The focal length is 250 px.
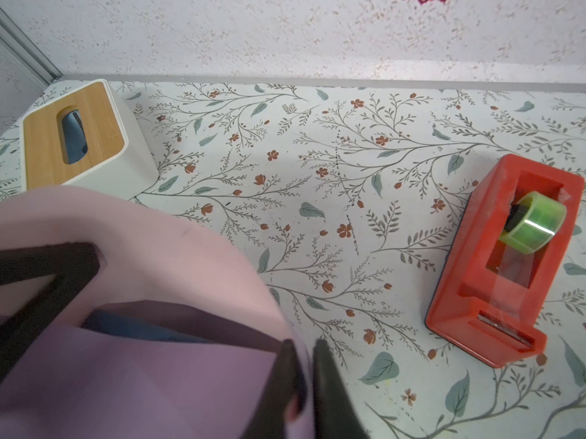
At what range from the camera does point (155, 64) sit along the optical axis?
487 millimetres

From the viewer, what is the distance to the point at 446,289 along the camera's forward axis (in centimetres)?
20.3

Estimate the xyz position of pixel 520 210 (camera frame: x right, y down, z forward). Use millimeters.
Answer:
(175, -6, 180)

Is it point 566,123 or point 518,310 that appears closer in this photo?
point 518,310

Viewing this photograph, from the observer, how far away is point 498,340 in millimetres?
161

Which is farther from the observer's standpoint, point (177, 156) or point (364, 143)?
point (177, 156)

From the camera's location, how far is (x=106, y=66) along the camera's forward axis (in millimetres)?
518

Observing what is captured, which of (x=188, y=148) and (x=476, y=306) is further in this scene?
(x=188, y=148)

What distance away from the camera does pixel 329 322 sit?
0.769 ft

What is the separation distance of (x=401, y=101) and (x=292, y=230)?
24.1cm

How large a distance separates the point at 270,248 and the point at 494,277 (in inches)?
8.01

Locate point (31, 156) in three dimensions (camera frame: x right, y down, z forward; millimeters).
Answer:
(-322, -73, 318)

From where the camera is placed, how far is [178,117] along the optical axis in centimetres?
40.5

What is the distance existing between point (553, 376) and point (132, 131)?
0.51 m

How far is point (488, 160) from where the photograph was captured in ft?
0.93

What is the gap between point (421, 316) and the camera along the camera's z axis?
0.729 feet

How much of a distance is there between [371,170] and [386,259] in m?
0.11
